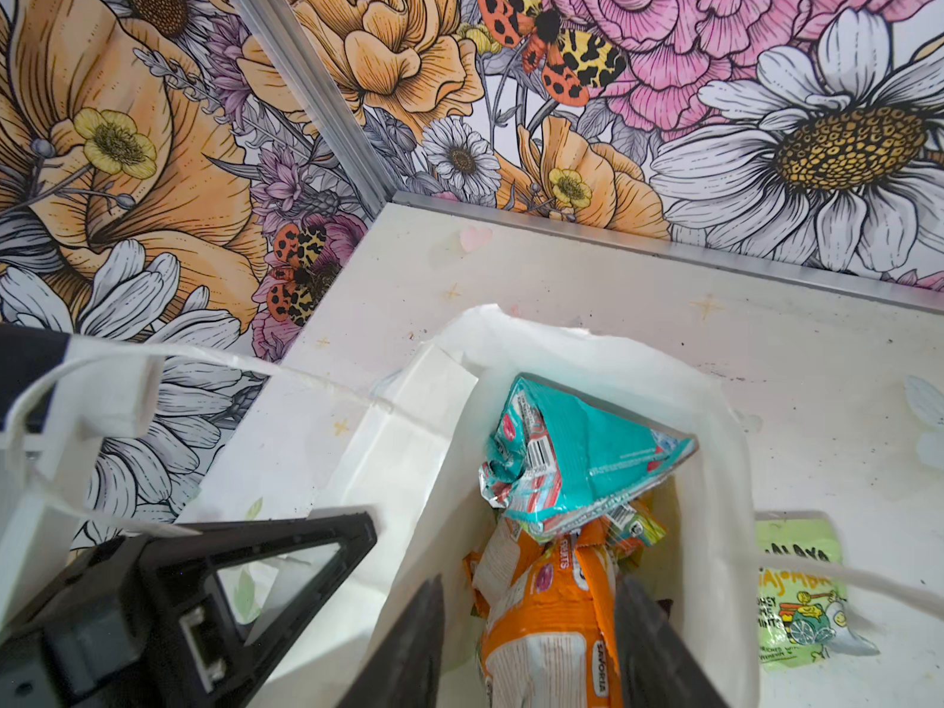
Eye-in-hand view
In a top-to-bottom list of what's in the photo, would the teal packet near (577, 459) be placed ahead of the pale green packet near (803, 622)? yes
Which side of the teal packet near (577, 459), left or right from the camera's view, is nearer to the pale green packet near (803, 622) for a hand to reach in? right
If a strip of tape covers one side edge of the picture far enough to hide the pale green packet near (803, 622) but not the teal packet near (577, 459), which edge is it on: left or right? right
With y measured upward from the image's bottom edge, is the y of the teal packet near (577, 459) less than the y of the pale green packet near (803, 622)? no
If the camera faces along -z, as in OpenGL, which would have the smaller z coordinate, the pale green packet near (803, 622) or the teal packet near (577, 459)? the pale green packet
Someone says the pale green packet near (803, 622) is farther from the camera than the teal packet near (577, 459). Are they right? yes
